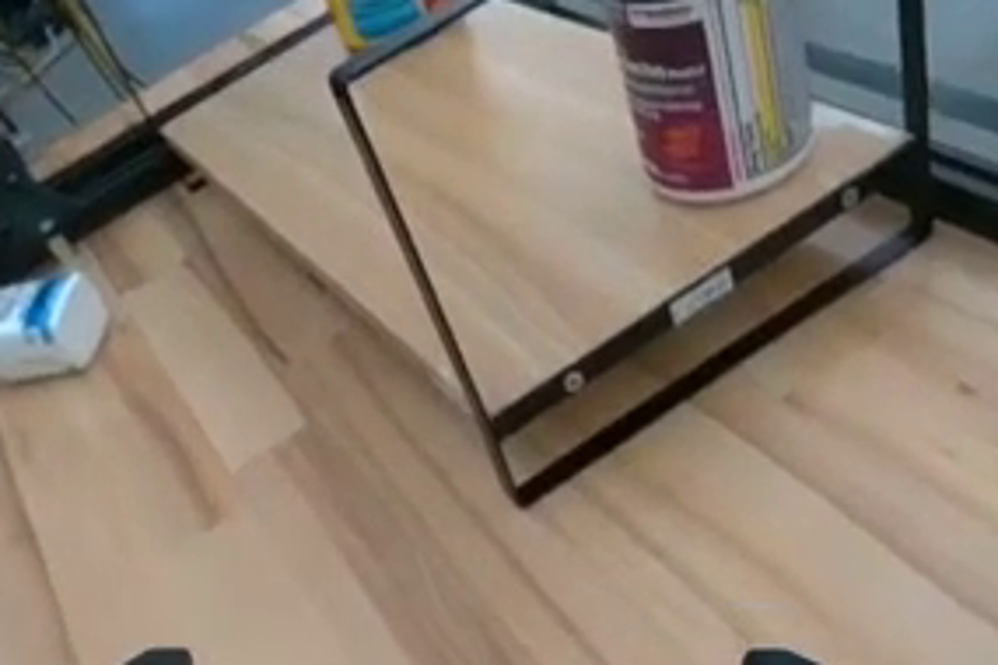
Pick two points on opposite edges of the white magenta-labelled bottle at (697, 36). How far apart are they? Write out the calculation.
Real size ≈ 6.0 cm
Opposite edges: (621, 55), (794, 14)
Size in the image = √((794 − 621)² + (55 − 14)²) = 178 px
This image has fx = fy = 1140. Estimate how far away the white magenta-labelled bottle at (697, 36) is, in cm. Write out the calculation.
Depth = focal length × real size ÷ size in the image = 1140 × 6.0 ÷ 178 = 38.4 cm
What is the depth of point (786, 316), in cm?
44.4
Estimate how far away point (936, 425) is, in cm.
38.5
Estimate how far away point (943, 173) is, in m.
0.443
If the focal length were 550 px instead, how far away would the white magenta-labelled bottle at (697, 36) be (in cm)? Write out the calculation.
Depth = focal length × real size ÷ size in the image = 550 × 6.0 ÷ 178 = 18.5 cm
